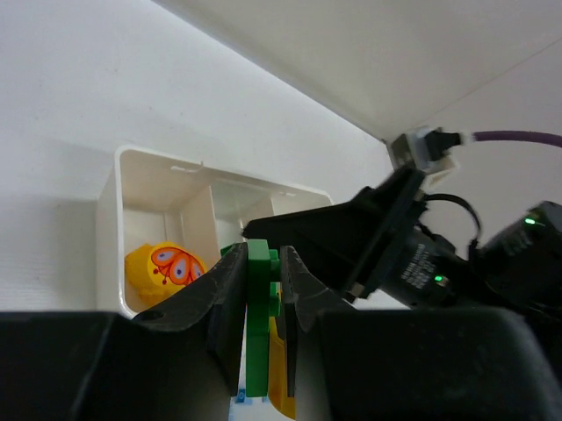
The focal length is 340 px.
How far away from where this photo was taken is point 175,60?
19.40 inches

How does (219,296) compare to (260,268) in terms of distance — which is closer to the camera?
(219,296)

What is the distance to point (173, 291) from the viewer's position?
0.926 feet

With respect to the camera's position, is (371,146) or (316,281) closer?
(316,281)

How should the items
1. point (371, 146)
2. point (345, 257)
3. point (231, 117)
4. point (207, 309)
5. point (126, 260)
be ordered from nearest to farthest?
point (207, 309), point (345, 257), point (126, 260), point (231, 117), point (371, 146)

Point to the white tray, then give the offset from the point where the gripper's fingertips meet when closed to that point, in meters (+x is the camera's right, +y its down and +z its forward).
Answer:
(110, 254), offset (-0.128, 0.014, 0.115)

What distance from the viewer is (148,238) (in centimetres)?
35.7

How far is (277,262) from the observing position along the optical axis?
130 mm

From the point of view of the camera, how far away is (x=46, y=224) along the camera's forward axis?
297 mm

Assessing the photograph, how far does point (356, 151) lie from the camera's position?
2.617ft

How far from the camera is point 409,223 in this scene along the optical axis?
9.16 inches

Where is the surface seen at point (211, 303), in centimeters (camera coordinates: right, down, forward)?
(-1.7, 2.2, 8.3)

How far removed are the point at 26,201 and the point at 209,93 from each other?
0.992 ft

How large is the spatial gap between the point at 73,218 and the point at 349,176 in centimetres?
53.7

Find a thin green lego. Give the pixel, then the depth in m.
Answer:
(256, 333), 0.130 m

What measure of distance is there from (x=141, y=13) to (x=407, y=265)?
1.625 feet

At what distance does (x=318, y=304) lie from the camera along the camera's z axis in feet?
0.27

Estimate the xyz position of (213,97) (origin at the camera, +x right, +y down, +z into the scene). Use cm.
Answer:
(-10.5, -17.9, 52.1)

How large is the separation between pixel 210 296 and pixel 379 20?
0.69m
